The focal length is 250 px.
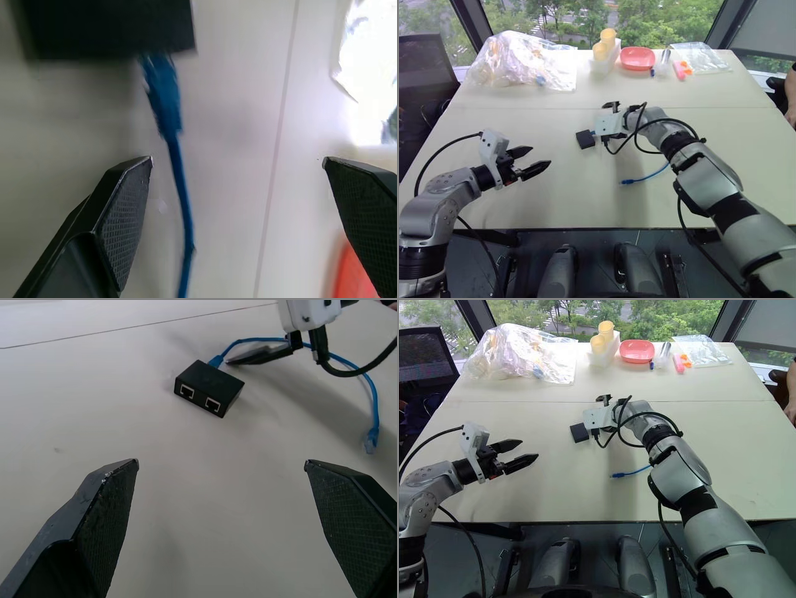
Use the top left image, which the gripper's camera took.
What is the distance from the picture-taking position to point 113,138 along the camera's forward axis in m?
0.09

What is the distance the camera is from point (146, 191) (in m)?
0.09

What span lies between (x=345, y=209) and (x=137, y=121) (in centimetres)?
8.3

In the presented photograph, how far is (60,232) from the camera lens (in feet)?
0.18

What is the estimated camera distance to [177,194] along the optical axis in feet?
0.37

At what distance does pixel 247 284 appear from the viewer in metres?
0.17

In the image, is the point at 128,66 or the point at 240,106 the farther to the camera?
the point at 240,106

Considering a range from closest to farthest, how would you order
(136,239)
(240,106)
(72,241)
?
1. (72,241)
2. (136,239)
3. (240,106)

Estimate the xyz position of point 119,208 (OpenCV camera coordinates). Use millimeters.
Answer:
(-22, 17, 68)

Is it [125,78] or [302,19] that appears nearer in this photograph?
[125,78]

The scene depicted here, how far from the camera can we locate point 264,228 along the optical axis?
189 millimetres

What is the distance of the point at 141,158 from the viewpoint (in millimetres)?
97

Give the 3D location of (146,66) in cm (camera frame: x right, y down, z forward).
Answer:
(-2.0, -3.1, 9.2)

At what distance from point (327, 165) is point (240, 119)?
63 mm

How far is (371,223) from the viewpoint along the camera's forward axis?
0.07 meters

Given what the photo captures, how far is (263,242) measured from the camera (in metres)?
0.19

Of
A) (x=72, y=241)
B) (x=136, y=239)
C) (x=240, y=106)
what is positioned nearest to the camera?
(x=72, y=241)

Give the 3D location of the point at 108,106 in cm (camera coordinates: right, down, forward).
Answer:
(-3.3, -1.6, 9.0)

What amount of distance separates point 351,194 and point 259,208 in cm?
10.1

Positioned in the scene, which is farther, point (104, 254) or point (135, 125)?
point (135, 125)

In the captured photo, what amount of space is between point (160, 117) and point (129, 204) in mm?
39

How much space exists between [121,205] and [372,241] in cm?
7.4

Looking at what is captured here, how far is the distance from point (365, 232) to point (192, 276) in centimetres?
7.9
